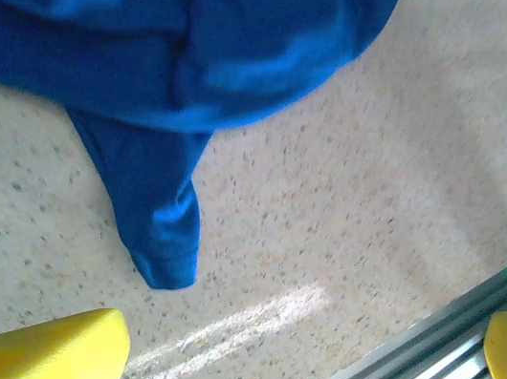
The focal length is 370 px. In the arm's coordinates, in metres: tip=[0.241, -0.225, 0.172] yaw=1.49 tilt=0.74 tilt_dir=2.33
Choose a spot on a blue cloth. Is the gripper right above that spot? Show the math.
Blue cloth: at (161, 55)
Going straight down, the gripper lands at: (179, 262)
Gap right in the image ≈ -0.014 m
Gap up in the image ≈ 0.119 m
Image right, in the arm's axes = (cos(yaw), sin(yaw)) = (cos(1.49), sin(1.49)) = (0.081, 0.997)
Image up, in the arm's axes = (-sin(yaw), cos(yaw)) = (-0.997, 0.081)
Move = gap right × image right + gap up × image up = -0.014 × (0.081, 0.997) + 0.119 × (-0.997, 0.081) = (-0.120, -0.004) m
Goal = tip + move = (0.241, -0.225) + (-0.120, -0.004) = (0.121, -0.229) m
Length of the move = √((-0.120)² + (-0.004)²) = 0.120 m
Lined up (within 0.02 m)? 0.120 ≥ 0.02, so no
